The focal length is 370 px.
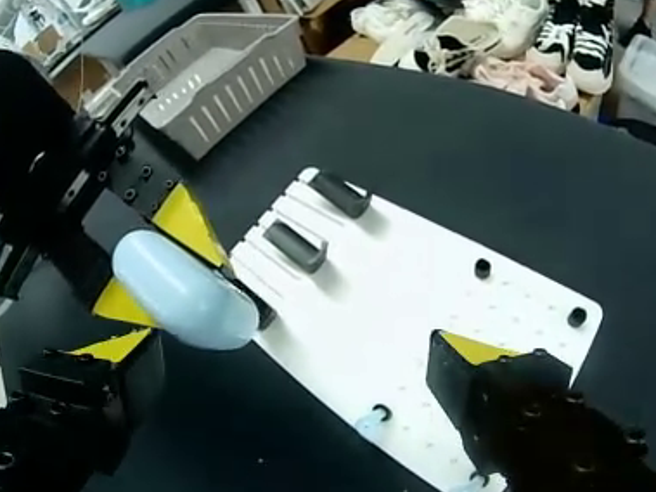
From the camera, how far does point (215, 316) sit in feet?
0.359

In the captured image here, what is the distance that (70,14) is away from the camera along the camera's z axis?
1.904 meters

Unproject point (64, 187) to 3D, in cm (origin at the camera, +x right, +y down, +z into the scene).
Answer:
(-13.1, -2.5, 14.6)

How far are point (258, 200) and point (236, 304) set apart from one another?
270 mm

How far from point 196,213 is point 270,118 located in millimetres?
348

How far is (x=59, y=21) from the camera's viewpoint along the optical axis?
6.640 feet

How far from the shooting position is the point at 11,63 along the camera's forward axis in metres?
0.097

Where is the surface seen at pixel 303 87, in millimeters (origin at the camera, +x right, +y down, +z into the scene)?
(-31, -214, 460)

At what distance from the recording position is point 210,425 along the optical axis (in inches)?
10.34

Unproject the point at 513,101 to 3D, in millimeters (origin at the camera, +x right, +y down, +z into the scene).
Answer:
(200, -146, 330)

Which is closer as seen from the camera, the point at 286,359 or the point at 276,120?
the point at 286,359

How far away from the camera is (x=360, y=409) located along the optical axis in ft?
0.764

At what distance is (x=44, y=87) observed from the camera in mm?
118

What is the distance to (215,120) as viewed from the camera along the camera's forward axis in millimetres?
434

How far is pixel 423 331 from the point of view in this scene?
0.246 meters

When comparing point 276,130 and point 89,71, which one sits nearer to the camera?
point 276,130

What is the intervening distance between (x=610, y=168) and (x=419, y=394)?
0.838 feet

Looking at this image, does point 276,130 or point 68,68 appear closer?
point 276,130

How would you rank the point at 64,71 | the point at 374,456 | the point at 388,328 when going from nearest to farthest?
1. the point at 374,456
2. the point at 388,328
3. the point at 64,71

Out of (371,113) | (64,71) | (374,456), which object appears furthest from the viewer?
(64,71)

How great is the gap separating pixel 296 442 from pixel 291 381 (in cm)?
4.8

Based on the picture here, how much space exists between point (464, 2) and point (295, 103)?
62.4 centimetres

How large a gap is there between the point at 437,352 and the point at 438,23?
2.982ft
